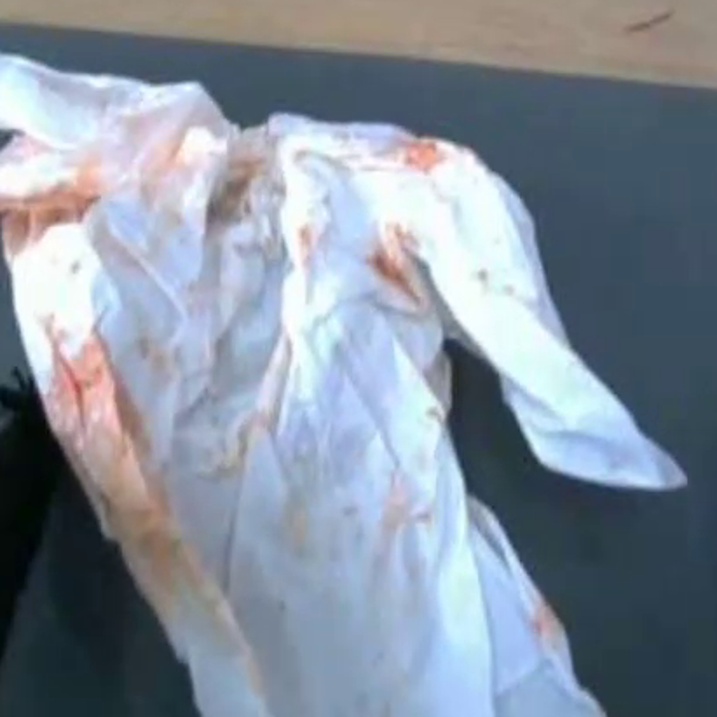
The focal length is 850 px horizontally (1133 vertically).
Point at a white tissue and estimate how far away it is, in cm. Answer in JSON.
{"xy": [239, 297], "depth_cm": 10.9}
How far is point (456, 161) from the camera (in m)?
0.115
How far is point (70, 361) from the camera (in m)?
0.101
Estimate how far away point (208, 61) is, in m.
0.154
